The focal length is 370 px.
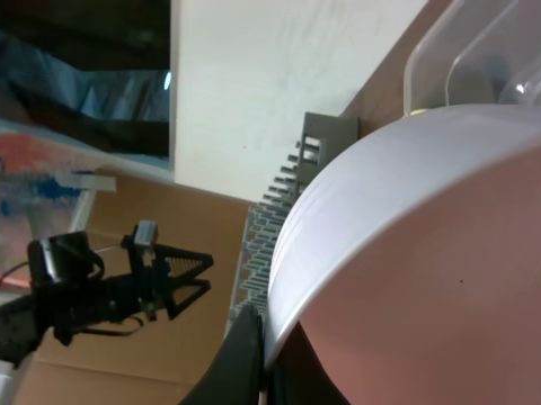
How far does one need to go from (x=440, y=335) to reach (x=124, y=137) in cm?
113.4

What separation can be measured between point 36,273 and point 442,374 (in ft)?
1.561

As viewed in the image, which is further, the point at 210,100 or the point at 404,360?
the point at 210,100

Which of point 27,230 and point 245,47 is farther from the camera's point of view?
point 27,230

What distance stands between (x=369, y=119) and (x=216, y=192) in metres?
0.731

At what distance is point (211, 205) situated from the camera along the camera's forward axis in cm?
123.6

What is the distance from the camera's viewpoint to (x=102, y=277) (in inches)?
18.87

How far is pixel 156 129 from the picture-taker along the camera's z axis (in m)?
1.075

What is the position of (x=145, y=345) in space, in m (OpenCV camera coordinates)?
(-0.368, 0.425, 1.071)

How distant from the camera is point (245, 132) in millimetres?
898

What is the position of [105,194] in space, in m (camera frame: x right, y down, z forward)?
(-0.534, -0.028, 1.170)

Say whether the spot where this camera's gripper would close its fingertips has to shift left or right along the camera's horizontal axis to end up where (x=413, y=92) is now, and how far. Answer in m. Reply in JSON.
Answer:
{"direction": "right", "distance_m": 0.111}

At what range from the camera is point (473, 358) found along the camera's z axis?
141 mm

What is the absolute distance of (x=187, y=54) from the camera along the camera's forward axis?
0.697 metres

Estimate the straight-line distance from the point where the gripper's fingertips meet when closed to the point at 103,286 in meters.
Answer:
0.433

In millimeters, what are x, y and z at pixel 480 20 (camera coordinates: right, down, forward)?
(147, -127, 255)

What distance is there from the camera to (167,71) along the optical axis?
2.584ft

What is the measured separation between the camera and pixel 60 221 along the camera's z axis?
1167 mm

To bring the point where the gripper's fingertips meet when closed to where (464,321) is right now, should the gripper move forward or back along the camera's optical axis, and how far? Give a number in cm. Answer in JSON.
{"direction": "forward", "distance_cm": 4.6}

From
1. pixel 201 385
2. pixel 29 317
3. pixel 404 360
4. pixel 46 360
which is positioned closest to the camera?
pixel 201 385

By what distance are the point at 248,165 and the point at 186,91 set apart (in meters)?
0.310

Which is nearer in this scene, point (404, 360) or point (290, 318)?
point (290, 318)

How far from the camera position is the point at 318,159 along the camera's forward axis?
61.8 centimetres

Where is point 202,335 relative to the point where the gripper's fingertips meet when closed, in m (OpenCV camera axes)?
(-0.206, 0.373, 1.018)

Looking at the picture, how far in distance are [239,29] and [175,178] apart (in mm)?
675

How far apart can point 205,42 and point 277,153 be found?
0.365m

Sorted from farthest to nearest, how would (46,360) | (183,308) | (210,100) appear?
(46,360)
(210,100)
(183,308)
